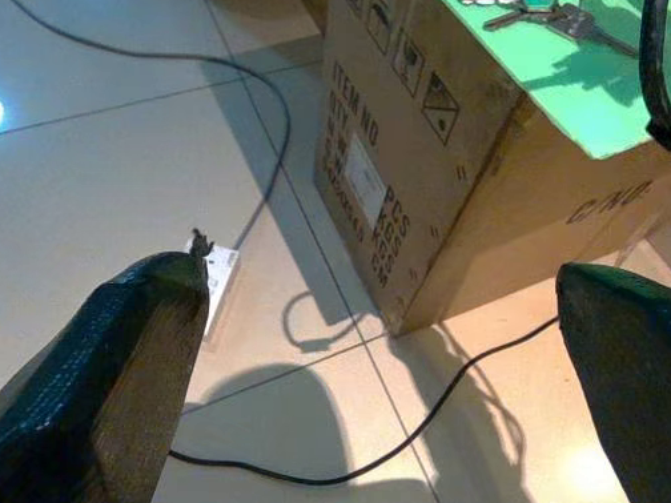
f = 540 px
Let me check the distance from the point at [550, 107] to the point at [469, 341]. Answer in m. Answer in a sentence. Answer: Measured in 3D, the distance from the point at [550, 107] to the point at [469, 341] is 0.575 metres.
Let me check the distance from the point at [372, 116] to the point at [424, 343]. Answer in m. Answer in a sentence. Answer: Measured in 3D, the distance from the point at [372, 116] to the point at [424, 343] is 0.340 metres.
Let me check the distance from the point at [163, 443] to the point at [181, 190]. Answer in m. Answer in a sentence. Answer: Measured in 3D, the distance from the point at [163, 443] to the point at [181, 190] is 0.786 metres.
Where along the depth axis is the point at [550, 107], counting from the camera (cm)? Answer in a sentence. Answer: In this image, the depth of the point at [550, 107] is roughly 24.0 centimetres.
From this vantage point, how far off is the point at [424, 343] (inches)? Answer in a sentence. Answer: The z-distance from the camera to the point at [424, 343] is 30.1 inches.
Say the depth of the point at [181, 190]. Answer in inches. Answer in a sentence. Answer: The distance between the lens and the point at [181, 190] is 32.7 inches.
